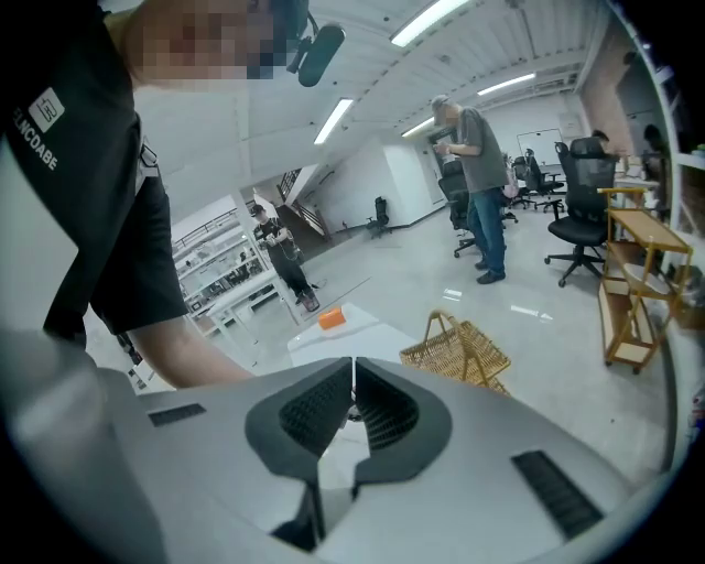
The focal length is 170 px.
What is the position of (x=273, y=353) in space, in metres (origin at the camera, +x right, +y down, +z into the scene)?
(-0.916, 0.863, 1.656)

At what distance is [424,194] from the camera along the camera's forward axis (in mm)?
4609

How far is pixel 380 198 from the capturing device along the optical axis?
4.462m

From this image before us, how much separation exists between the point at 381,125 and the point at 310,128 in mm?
1957

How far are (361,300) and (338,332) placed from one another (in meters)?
1.121

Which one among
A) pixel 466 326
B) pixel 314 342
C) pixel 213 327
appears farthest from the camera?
pixel 213 327

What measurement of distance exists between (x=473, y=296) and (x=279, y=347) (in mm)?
2072

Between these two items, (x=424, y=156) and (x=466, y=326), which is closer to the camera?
(x=466, y=326)

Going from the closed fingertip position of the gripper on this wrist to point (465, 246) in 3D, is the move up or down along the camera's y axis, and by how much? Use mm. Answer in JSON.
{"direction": "up", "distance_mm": 447}

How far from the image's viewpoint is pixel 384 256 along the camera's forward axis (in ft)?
10.012

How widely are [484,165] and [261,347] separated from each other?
293.7 centimetres

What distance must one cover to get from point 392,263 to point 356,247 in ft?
6.949

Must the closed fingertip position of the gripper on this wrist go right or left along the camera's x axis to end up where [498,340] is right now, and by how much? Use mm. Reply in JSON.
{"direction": "right", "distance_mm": 940}

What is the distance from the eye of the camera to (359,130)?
10.462 ft

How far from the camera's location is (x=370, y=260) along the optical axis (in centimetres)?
315.1

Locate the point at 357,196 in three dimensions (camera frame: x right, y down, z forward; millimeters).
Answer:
(83, -2581, 5002)

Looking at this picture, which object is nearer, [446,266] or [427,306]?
[427,306]

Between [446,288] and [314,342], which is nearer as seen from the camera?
[314,342]

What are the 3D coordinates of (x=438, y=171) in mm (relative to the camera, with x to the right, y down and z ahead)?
(2957, -3713, 4856)

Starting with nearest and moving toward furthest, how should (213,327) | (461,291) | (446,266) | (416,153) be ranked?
1. (461,291)
2. (446,266)
3. (213,327)
4. (416,153)

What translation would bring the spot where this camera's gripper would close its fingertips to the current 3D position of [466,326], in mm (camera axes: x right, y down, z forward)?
(286, 72, 250)

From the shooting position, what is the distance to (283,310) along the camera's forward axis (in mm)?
2599

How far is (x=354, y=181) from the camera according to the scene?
474.9 cm

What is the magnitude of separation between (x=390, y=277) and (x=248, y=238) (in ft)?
9.591

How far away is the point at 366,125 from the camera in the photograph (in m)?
2.998

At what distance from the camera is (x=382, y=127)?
3.348 m

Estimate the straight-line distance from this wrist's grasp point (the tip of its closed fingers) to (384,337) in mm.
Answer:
680
